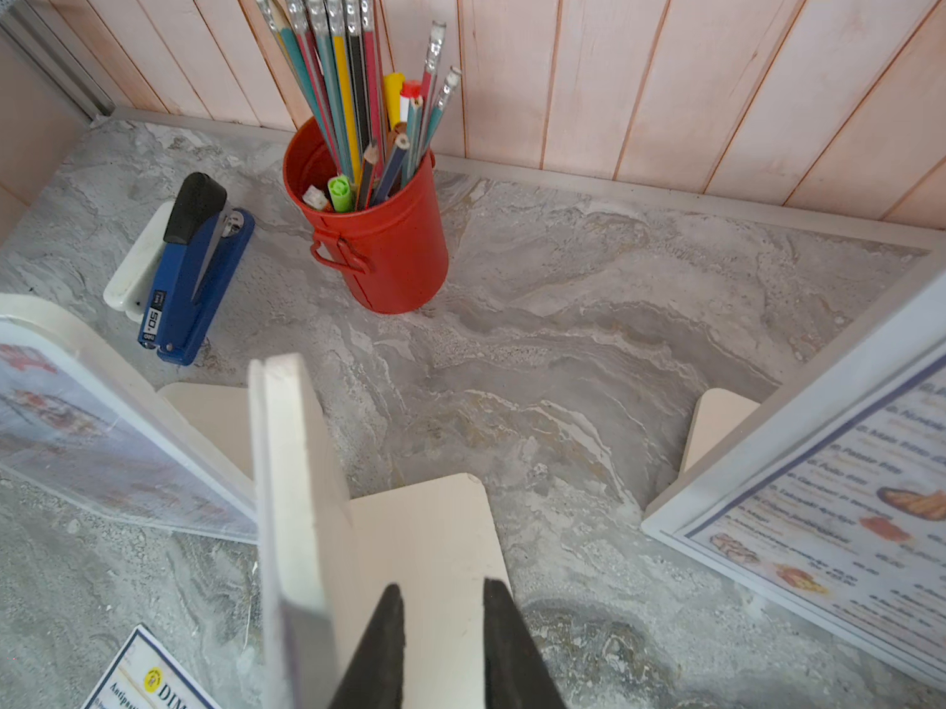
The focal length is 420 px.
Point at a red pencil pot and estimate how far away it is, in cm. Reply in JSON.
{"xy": [386, 254], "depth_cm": 28.4}
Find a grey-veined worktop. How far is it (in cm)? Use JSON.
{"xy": [585, 338], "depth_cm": 32.5}
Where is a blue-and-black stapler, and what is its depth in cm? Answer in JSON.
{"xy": [193, 279], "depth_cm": 36.0}
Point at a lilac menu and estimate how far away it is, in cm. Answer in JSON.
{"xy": [21, 419], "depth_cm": 18.3}
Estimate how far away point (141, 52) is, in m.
0.448
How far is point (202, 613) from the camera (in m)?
0.294
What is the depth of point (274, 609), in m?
0.082
